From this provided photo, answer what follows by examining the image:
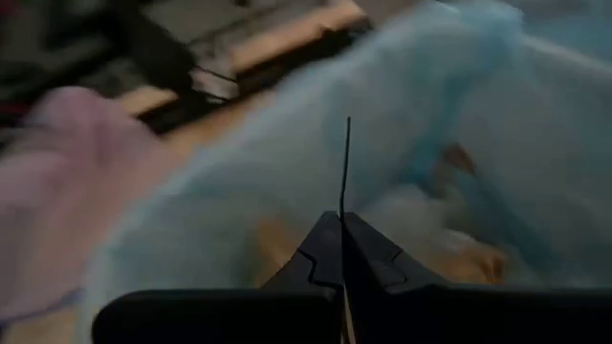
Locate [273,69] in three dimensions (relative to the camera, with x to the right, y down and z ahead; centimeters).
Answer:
(-7.1, -20.4, 60.3)

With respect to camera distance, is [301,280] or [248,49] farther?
[248,49]

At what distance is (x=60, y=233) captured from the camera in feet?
1.565

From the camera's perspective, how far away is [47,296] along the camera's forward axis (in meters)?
0.436

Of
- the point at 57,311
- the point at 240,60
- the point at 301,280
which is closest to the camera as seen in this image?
the point at 301,280

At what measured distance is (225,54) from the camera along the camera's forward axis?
65.6 centimetres

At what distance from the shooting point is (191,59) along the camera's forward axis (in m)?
0.562

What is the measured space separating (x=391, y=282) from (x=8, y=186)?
2.031 feet

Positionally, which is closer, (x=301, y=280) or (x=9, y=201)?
(x=301, y=280)

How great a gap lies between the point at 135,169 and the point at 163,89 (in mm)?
150

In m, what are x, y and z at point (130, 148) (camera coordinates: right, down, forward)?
(-0.311, -0.043, 0.531)

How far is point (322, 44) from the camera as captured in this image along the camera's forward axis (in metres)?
0.582

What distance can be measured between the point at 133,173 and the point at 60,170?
11.0 cm

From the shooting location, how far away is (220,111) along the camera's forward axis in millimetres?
603

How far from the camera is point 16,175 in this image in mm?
473

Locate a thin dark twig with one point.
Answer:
(345, 163)

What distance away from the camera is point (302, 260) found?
0.070 metres

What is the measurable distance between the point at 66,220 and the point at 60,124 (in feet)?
0.528
